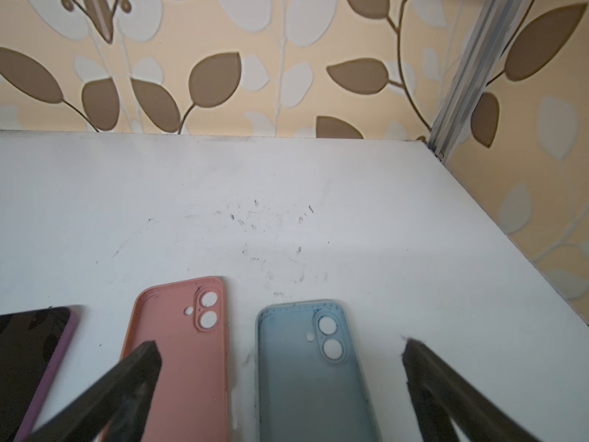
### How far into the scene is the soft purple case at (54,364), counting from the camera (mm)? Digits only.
168

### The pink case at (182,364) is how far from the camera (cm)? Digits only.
17.7

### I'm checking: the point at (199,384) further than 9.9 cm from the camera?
yes

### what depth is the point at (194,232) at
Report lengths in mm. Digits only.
277

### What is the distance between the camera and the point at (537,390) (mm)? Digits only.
190

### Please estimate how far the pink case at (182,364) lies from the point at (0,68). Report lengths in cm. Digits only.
60.2

